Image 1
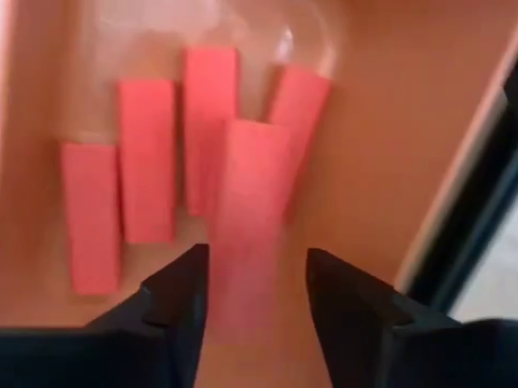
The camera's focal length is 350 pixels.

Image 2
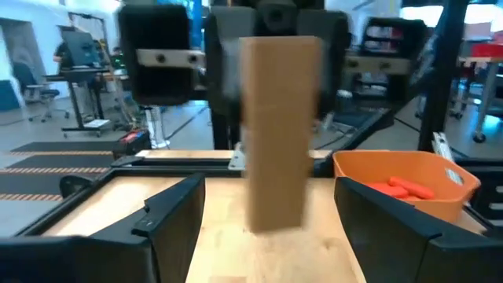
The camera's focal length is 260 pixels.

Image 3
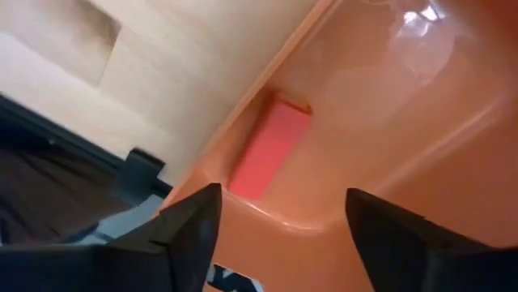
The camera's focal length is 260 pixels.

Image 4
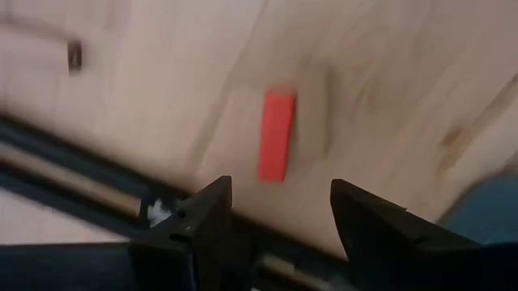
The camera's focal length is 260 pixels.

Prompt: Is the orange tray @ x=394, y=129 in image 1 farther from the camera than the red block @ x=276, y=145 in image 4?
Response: No

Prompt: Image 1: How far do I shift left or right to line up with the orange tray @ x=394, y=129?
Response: Right: 5.1 cm

